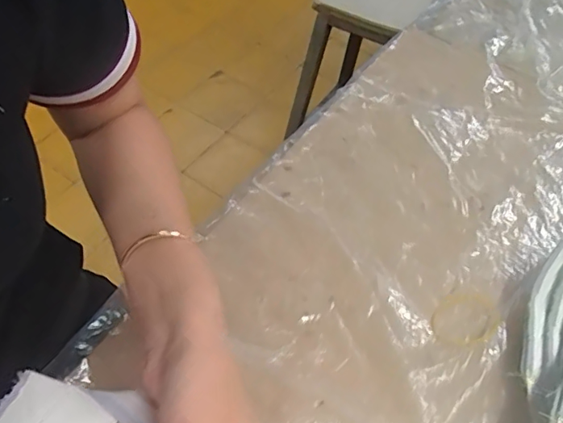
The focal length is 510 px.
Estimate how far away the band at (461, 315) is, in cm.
36.4
